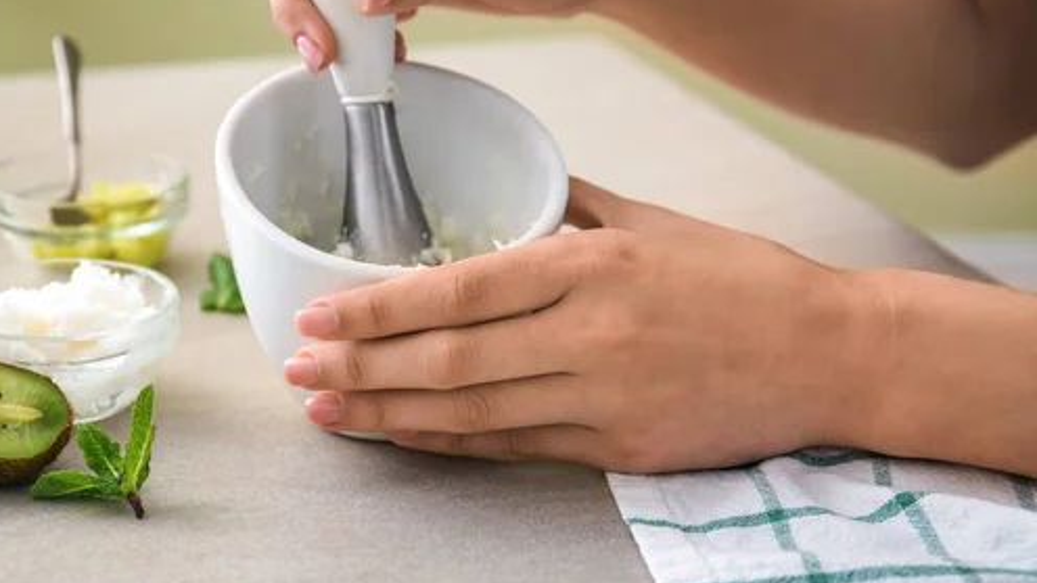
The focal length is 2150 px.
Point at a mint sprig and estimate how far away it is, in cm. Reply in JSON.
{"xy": [107, 462], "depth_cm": 70.5}
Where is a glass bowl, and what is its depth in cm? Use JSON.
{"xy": [78, 354], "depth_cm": 74.3}
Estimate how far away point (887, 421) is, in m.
0.721
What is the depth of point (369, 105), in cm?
76.4
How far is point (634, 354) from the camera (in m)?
0.715
